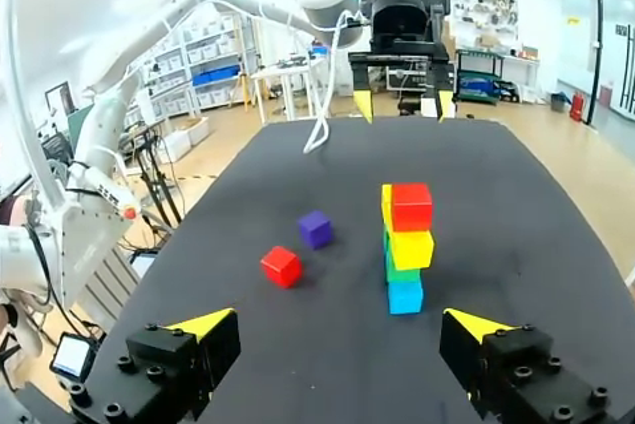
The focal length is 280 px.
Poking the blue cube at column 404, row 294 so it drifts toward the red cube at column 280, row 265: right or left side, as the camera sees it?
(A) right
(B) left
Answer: (A) right
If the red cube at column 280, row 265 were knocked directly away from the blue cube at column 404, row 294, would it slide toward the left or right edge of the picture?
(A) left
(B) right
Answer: (A) left
